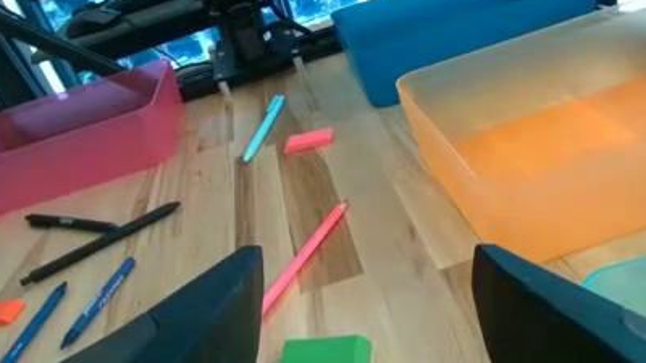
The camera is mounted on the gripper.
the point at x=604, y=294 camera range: 21 cm
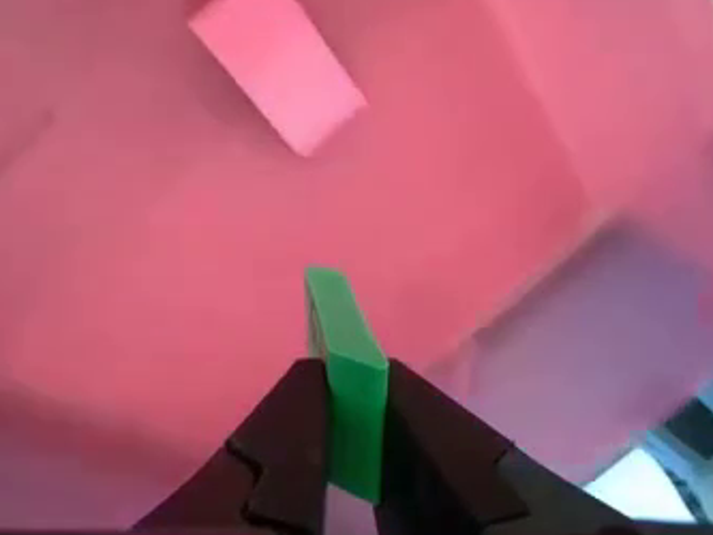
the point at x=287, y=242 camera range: 20 cm
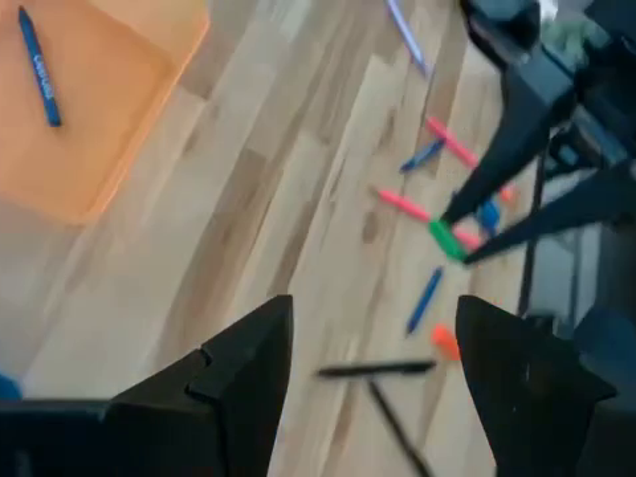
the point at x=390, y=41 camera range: 52 cm
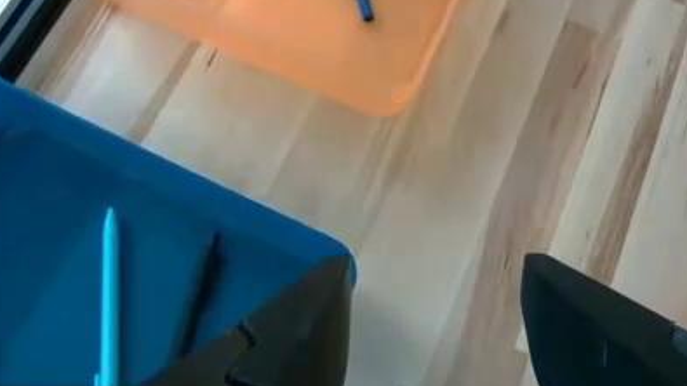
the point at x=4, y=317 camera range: 35 cm
